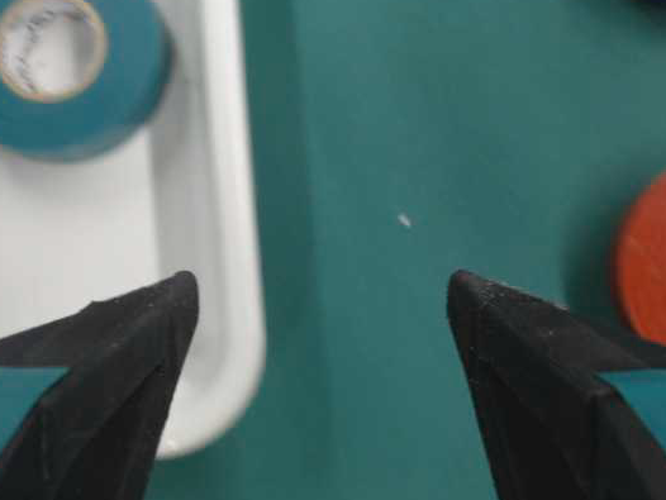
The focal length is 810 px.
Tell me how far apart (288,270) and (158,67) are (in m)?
0.08

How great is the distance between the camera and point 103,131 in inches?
10.01

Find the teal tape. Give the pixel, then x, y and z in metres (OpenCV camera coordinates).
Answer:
[53, 52], at (-0.096, -0.068, 0.275)

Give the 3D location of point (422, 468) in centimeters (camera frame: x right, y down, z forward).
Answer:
(2.8, 6.9, 25.4)

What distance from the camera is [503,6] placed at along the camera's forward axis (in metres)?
0.27

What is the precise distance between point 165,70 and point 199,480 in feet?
0.44

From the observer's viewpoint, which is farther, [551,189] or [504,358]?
[551,189]

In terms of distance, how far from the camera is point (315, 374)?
260 millimetres

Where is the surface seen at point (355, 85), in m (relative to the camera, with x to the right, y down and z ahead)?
(0.007, -0.054, 0.268)

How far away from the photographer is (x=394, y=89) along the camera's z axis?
0.877 feet

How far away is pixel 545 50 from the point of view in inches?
10.40

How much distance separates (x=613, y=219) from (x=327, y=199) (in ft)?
0.30

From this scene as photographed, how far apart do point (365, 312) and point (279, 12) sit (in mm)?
105

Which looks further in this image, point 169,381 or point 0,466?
point 169,381

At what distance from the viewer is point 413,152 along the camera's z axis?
0.27 meters

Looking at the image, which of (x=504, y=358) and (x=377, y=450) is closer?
(x=504, y=358)

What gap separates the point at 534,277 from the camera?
257mm

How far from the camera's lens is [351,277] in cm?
26.2
